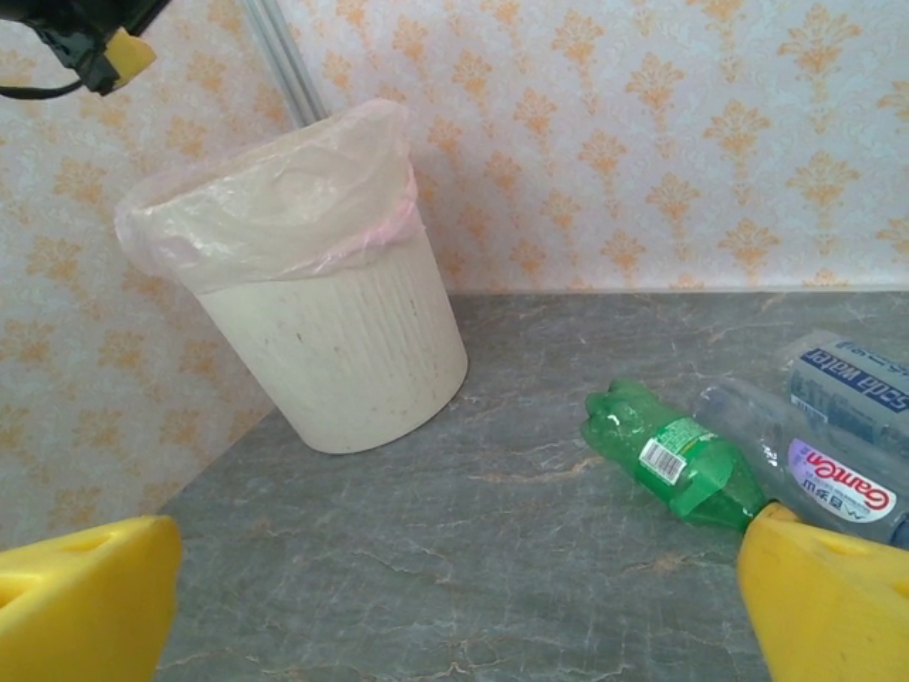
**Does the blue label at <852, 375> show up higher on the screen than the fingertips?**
Yes

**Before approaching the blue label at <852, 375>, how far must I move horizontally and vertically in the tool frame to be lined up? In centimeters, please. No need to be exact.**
Right: 26 cm and down: 11 cm

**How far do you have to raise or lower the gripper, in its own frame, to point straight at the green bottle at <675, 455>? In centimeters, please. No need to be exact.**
Down: 15 cm

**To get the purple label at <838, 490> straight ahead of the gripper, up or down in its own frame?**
Down

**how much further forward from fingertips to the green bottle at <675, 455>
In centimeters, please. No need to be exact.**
Around 22 cm

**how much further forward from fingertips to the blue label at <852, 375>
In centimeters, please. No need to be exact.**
Around 24 cm

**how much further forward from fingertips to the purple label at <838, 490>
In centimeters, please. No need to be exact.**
Around 17 cm

